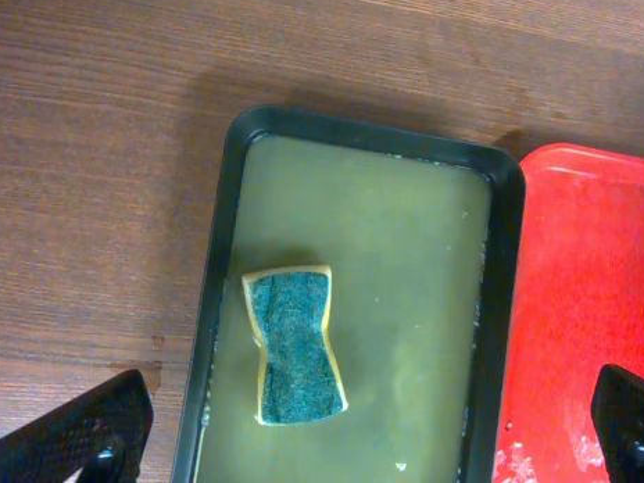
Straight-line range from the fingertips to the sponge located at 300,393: 19 centimeters.
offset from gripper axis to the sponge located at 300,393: Left by 4 centimeters, then down by 13 centimeters.
